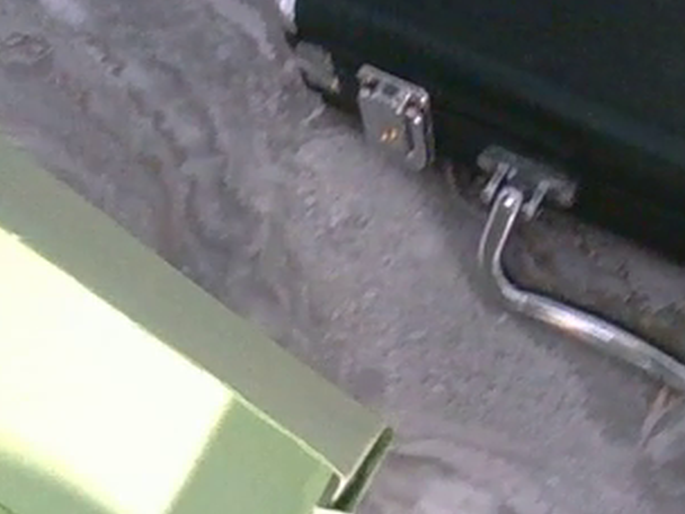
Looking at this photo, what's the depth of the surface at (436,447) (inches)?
11.1

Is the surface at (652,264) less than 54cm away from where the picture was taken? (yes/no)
yes

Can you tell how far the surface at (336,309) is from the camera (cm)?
31.1

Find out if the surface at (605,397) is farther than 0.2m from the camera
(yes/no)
yes

